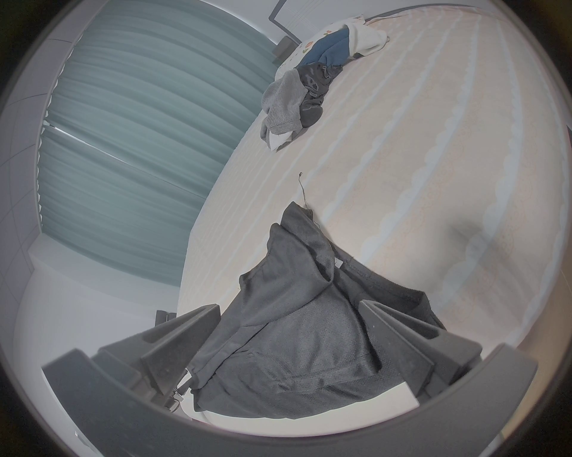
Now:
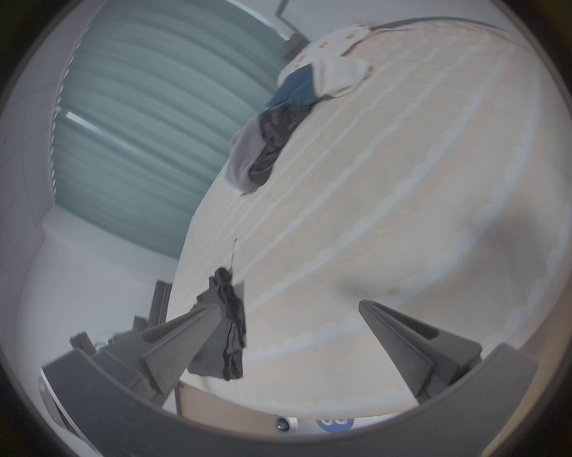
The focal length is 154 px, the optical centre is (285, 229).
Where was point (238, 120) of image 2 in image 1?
[234, 123]
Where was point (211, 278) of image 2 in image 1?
[275, 226]
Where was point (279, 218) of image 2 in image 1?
[374, 116]
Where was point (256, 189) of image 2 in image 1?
[305, 130]
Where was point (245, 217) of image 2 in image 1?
[304, 152]
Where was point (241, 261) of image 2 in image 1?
[329, 181]
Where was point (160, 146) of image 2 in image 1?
[152, 157]
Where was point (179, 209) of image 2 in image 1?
[176, 227]
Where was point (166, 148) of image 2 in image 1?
[160, 158]
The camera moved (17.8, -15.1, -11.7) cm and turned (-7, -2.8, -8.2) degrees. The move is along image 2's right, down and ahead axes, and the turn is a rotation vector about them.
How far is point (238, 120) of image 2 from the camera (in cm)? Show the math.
Same point in image 1: (234, 123)
Lens distortion: too large to triangulate
Estimated depth: about 122.7 cm
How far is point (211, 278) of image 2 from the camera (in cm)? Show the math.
Same point in image 1: (275, 226)
Lens distortion: too large to triangulate
Estimated depth: about 33.1 cm
